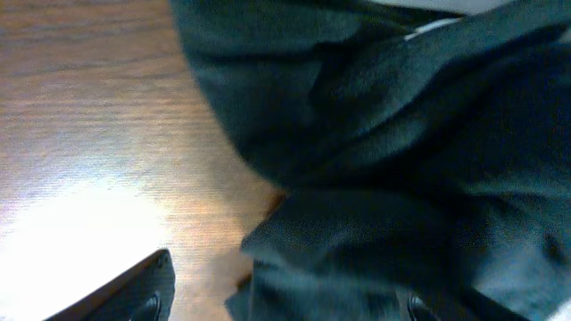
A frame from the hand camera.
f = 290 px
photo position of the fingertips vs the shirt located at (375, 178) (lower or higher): Lower
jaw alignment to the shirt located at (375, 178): Right 39 mm, up 10 mm
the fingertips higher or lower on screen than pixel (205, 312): Higher
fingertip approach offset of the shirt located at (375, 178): 38 mm
